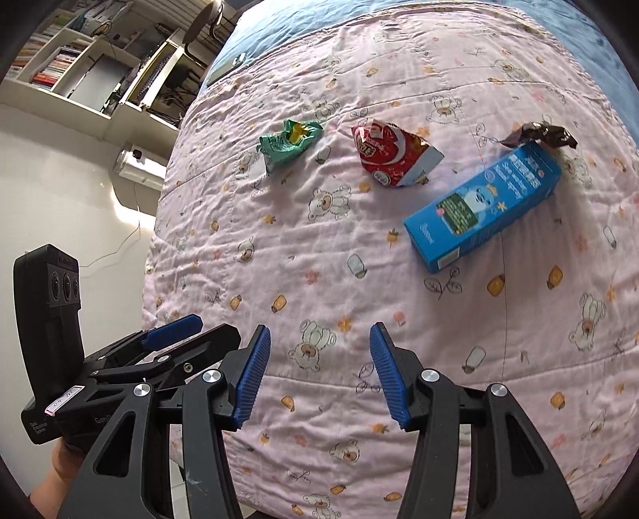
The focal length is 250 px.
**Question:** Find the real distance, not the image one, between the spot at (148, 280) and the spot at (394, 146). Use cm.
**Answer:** 54.9 centimetres

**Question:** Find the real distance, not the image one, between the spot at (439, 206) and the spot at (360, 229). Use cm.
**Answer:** 9.7 centimetres

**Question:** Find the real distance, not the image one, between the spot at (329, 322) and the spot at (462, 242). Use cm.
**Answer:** 16.0 centimetres

